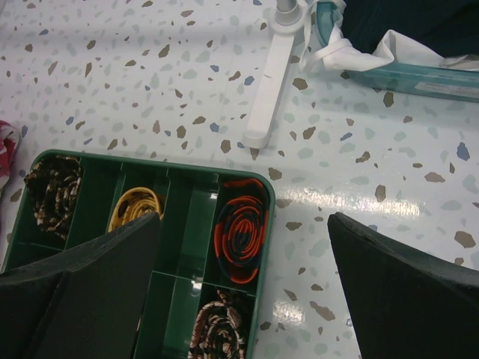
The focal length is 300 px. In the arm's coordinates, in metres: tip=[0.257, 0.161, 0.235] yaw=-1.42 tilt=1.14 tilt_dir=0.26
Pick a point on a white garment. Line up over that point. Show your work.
White garment: at (398, 48)
Where the gripper would land: (288, 242)
Error right in the image ≈ 0.123 m
Error up in the image ≈ 0.179 m
Image right, in the arm's axes = (cos(yaw), sin(yaw)) = (cos(-1.42), sin(-1.42)) = (0.150, -0.989)
Image up, in the arm's axes = (-sin(yaw), cos(yaw)) = (0.989, 0.150)
Move = error right × image right + error up × image up = 0.123 × (0.150, -0.989) + 0.179 × (0.989, 0.150) = (0.195, -0.095) m
Goal = tip + move = (0.257, 0.161) + (0.195, -0.095) = (0.452, 0.066) m
Length of the move = √(0.195² + (-0.095)²) = 0.217 m
Lined up already (within 0.02 m)? 0.217 ≥ 0.02, so no
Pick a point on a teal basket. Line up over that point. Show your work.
Teal basket: at (401, 78)
Where the gripper would land: (288, 242)
Error right in the image ≈ 0.127 m
Error up in the image ≈ 0.155 m
Image right, in the arm's axes = (cos(yaw), sin(yaw)) = (cos(-1.42), sin(-1.42)) = (0.150, -0.989)
Image up, in the arm's axes = (-sin(yaw), cos(yaw)) = (0.989, 0.150)
Move = error right × image right + error up × image up = 0.127 × (0.150, -0.989) + 0.155 × (0.989, 0.150) = (0.172, -0.102) m
Goal = tip + move = (0.257, 0.161) + (0.172, -0.102) = (0.429, 0.059) m
Length of the move = √(0.172² + (-0.102)²) = 0.200 m
Lined up already (within 0.02 m)? 0.200 ≥ 0.02, so no
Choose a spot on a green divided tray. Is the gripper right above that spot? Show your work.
Green divided tray: at (187, 277)
Where the gripper would land: (288, 242)
Error right in the image ≈ -0.121 m
Error up in the image ≈ -0.040 m
Image right, in the arm's axes = (cos(yaw), sin(yaw)) = (cos(-1.42), sin(-1.42)) = (0.150, -0.989)
Image up, in the arm's axes = (-sin(yaw), cos(yaw)) = (0.989, 0.150)
Move = error right × image right + error up × image up = -0.121 × (0.150, -0.989) + (-0.040) × (0.989, 0.150) = (-0.058, 0.114) m
Goal = tip + move = (0.257, 0.161) + (-0.058, 0.114) = (0.199, 0.275) m
Length of the move = √((-0.058)² + 0.114²) = 0.128 m
Lined up (within 0.02 m)? 0.128 ≥ 0.02, so no
